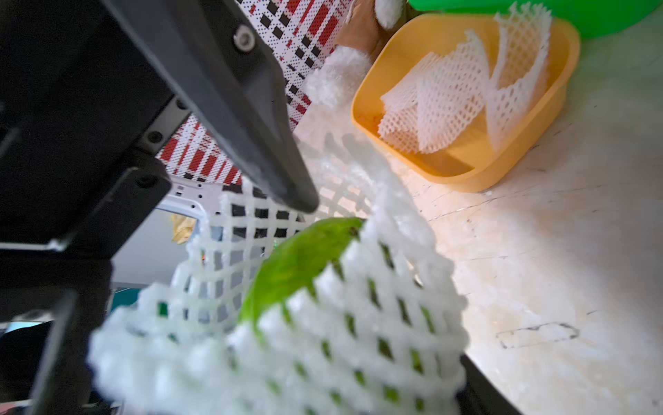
Q1. The yellow tray near (530,143) closer than 31cm to the lens? Reply YES or NO.
A1. YES

Q2. How far off is point (491,205) from whoever took this picture?
A2. 24.9cm

Q3. I need to know which is nearer the camera, point (557,134) or point (129,210).
A3. point (129,210)

Q4. So how far away from us is point (353,92) in this picture?
A4. 39.6cm

Q5. Depth ordering question: point (543,96) in front of point (154,121) relative to the camera? Reply YES or NO.
A5. NO

Q6. What's the range from the camera to point (359,61)?
A6. 39.2cm

Q7. Point (491,205) and point (359,61): distance?
A7. 29.5cm

Q8. Now find how far the yellow tray near (530,143) is from point (543,96).
A8. 5.4cm

